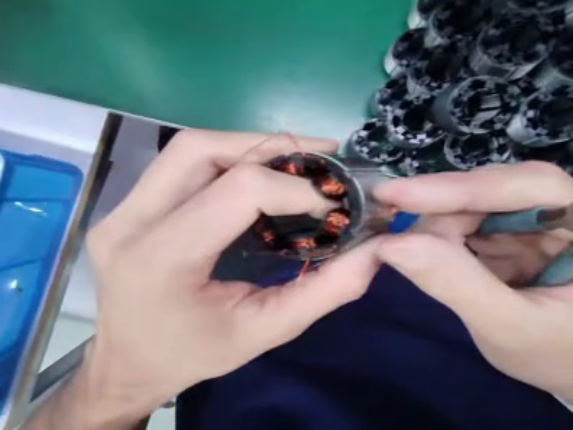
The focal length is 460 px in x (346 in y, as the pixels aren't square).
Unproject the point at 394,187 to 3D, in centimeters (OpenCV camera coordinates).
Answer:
(3.2, -1.0, 13.8)

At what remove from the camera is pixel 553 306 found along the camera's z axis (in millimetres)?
149

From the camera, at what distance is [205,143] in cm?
16.0

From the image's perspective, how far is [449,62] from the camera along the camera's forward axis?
0.383 m

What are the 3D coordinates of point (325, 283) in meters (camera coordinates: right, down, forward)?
(0.014, 0.033, 0.162)

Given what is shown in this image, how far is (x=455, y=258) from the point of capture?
14.3 cm

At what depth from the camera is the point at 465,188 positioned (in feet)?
0.446

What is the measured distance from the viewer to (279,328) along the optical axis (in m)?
0.167

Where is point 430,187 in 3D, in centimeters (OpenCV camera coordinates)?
(4.2, -1.0, 13.6)

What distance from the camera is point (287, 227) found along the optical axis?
170 mm

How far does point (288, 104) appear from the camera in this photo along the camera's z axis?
0.472m

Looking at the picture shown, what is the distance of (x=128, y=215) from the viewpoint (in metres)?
0.153
